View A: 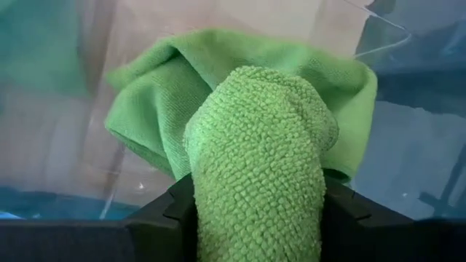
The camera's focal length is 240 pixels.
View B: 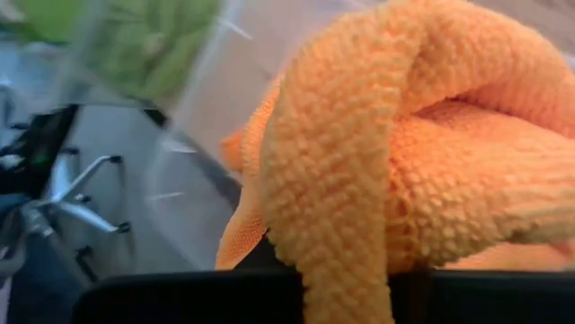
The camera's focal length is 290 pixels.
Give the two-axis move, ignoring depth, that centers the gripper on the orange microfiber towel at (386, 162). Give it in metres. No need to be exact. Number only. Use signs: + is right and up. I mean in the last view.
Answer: +0.01, +0.03
